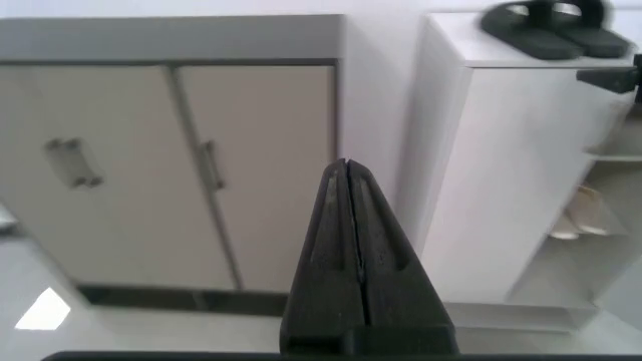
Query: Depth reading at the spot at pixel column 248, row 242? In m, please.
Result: 0.682 m
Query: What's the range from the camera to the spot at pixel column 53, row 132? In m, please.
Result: 0.534 m
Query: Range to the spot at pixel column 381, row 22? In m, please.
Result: 0.645 m
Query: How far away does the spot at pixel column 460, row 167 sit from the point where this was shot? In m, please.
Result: 0.541 m
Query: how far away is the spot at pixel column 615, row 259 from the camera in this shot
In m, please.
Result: 0.708 m
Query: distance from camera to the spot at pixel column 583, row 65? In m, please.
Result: 0.429 m
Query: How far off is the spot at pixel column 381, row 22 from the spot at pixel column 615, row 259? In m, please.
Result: 0.719 m
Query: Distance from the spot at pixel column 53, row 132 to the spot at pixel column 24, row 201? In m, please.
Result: 0.215 m
